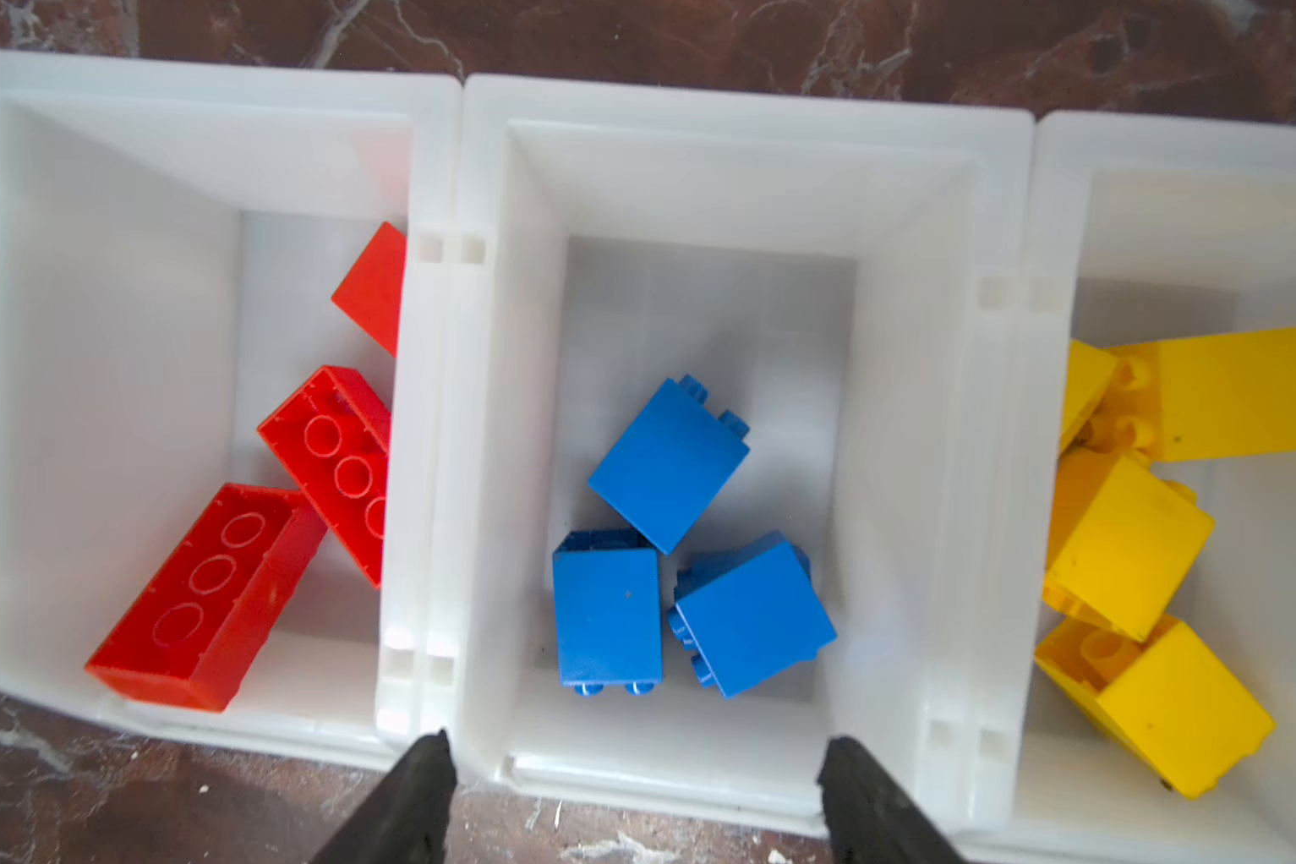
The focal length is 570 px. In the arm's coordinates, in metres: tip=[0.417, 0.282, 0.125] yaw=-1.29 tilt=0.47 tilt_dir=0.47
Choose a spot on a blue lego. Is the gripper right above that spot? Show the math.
Blue lego: pixel (664, 472)
Where the gripper would land: (649, 612)
Error right in the picture ~ 0.005 m
Error up in the picture ~ 0.039 m
Picture right, in the arm's axes = (cos(yaw), sin(yaw)) = (cos(-1.29), sin(-1.29)) = (0.277, -0.961)
Picture up, in the arm's axes = (-sin(yaw), cos(yaw)) = (0.961, 0.277)
Move = error right * picture right + error up * picture up = 0.005 * (0.277, -0.961) + 0.039 * (0.961, 0.277) = (0.039, 0.006) m
Target = tip + move = (0.417, 0.282) + (0.039, 0.006) = (0.456, 0.288) m
Length of the move = sqrt(0.039**2 + 0.006**2) = 0.039 m
Lined up (within 0.02 m)? 0.039 >= 0.02, so no
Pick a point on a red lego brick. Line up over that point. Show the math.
Red lego brick: pixel (179, 648)
Where the gripper would land: (649, 612)
Error right in the picture ~ -0.131 m
Error up in the picture ~ -0.005 m
Picture right, in the arm's axes = (cos(yaw), sin(yaw)) = (cos(-1.29), sin(-1.29)) = (0.277, -0.961)
Picture up, in the arm's axes = (-sin(yaw), cos(yaw)) = (0.961, 0.277)
Move = error right * picture right + error up * picture up = -0.131 * (0.277, -0.961) + (-0.005) * (0.961, 0.277) = (-0.041, 0.125) m
Target = tip + move = (0.417, 0.282) + (-0.041, 0.125) = (0.376, 0.407) m
Length of the move = sqrt((-0.041)**2 + 0.125**2) = 0.132 m
Lined up before the move (within 0.02 m)? 0.132 >= 0.02, so no
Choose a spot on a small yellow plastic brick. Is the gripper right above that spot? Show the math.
Small yellow plastic brick: pixel (1160, 694)
Where the gripper would land: (649, 612)
Error right in the picture ~ 0.145 m
Error up in the picture ~ -0.020 m
Picture right, in the arm's axes = (cos(yaw), sin(yaw)) = (cos(-1.29), sin(-1.29)) = (0.277, -0.961)
Picture up, in the arm's axes = (-sin(yaw), cos(yaw)) = (0.961, 0.277)
Move = error right * picture right + error up * picture up = 0.145 * (0.277, -0.961) + (-0.020) * (0.961, 0.277) = (0.021, -0.145) m
Target = tip + move = (0.417, 0.282) + (0.021, -0.145) = (0.438, 0.137) m
Length of the move = sqrt(0.021**2 + (-0.145)**2) = 0.147 m
Lined up (within 0.02 m)? 0.147 >= 0.02, so no
